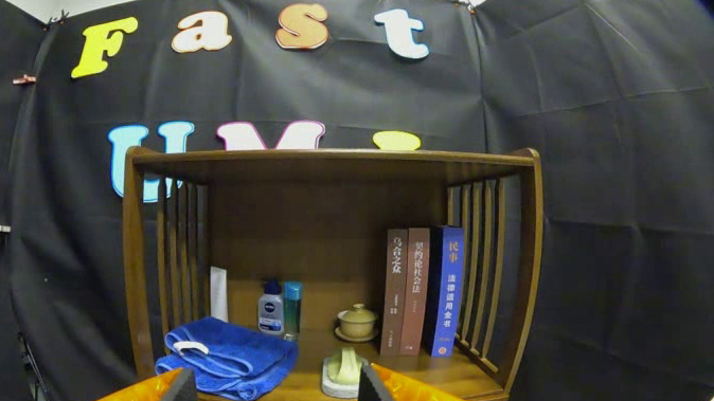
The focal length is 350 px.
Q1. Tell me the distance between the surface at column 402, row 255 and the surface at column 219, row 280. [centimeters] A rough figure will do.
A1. ~36 cm

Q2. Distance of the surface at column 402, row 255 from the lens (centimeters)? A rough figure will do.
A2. ~59 cm

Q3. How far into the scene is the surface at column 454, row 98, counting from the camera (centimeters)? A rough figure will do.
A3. ~118 cm

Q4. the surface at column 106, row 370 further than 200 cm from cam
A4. no

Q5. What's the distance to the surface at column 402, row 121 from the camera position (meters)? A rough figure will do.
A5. ~1.14 m

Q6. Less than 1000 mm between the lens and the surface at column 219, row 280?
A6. yes

